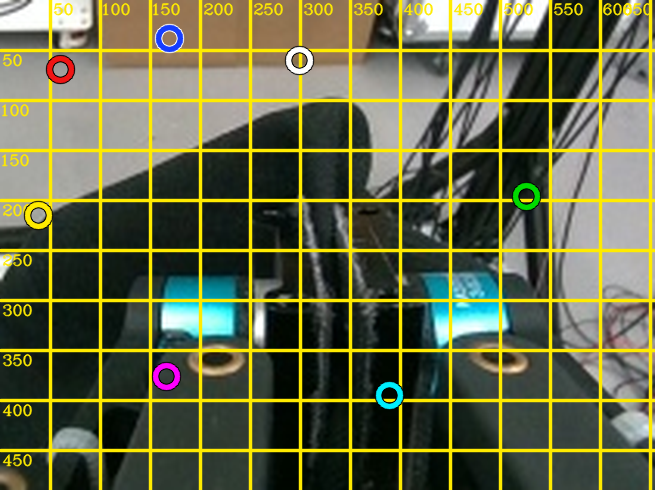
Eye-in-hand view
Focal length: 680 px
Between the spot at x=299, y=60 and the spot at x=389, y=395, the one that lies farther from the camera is the spot at x=299, y=60.
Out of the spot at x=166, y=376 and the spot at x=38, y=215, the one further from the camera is the spot at x=38, y=215.
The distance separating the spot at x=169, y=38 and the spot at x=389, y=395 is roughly 1.8 m.
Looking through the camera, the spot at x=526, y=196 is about 1.3 m away.
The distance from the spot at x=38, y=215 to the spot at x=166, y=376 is 1.4 m.
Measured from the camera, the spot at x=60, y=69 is 1.7 m away.
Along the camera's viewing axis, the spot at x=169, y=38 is 1.7 m out.
